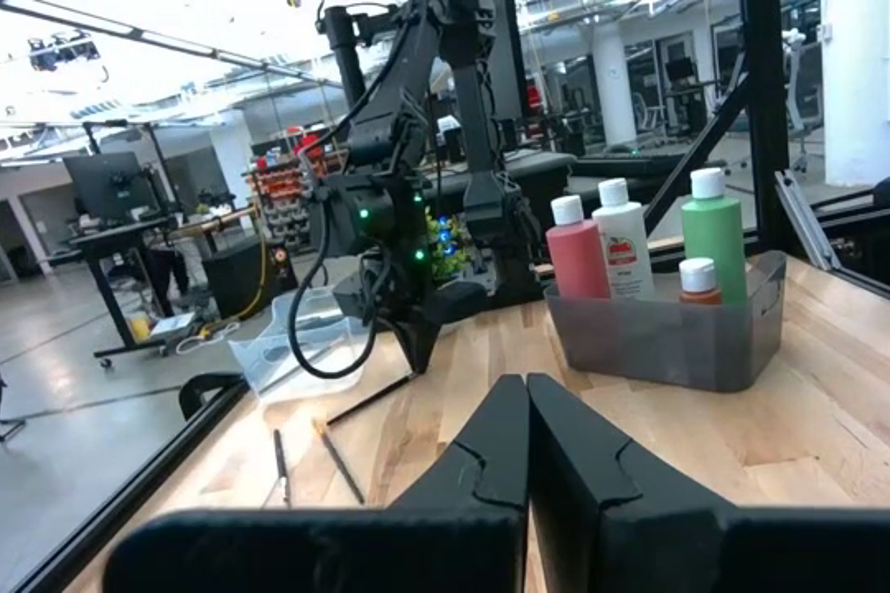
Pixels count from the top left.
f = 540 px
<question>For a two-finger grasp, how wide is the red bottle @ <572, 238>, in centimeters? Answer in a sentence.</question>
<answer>A grasp on the red bottle @ <572, 238> requires a jaw opening of about 4.8 centimeters.</answer>
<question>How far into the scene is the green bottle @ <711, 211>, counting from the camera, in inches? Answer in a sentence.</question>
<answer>Looking through the camera, the green bottle @ <711, 211> is about 18.1 inches away.</answer>
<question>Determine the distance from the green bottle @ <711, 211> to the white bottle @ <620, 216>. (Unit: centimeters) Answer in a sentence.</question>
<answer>The direct distance between the green bottle @ <711, 211> and the white bottle @ <620, 216> works out to 9.2 centimeters.</answer>
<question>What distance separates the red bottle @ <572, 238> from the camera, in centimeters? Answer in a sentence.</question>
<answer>The distance from the camera to the red bottle @ <572, 238> is 49.9 centimeters.</answer>
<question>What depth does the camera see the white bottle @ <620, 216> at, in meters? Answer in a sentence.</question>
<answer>From the lens, the white bottle @ <620, 216> is about 0.528 meters away.</answer>
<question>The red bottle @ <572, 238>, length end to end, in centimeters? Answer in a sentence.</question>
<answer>In real life, the red bottle @ <572, 238> is about 9.7 centimeters long.</answer>
